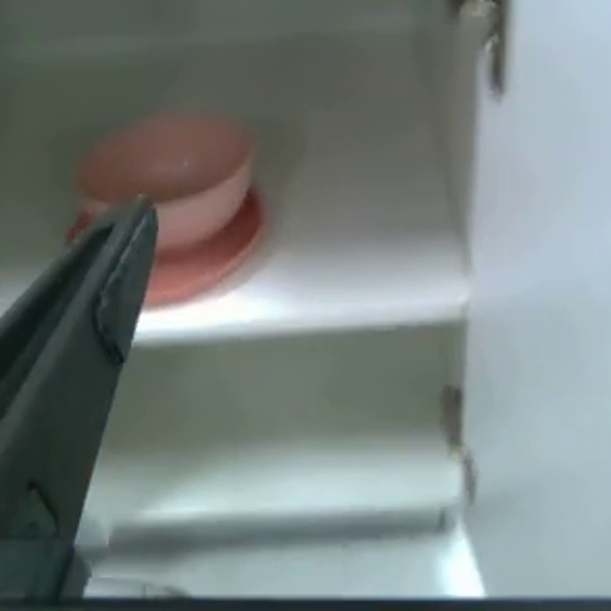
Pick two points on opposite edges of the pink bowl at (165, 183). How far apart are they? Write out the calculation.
True size: about 13.8 cm
Edge pixels: (78, 183), (249, 183)
Size in pixels = 249 - 78 = 171 px
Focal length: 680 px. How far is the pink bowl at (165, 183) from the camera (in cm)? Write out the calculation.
Distance = focal length * true size / size in pixels = 680 * 13.8 / 171 = 54.9 cm
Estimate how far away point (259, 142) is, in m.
0.65
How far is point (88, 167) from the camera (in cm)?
54.5
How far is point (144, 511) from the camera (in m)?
0.69
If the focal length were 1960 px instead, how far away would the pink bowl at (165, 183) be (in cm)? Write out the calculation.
Distance = focal length * true size / size in pixels = 1960 * 13.8 / 171 = 158.2 cm
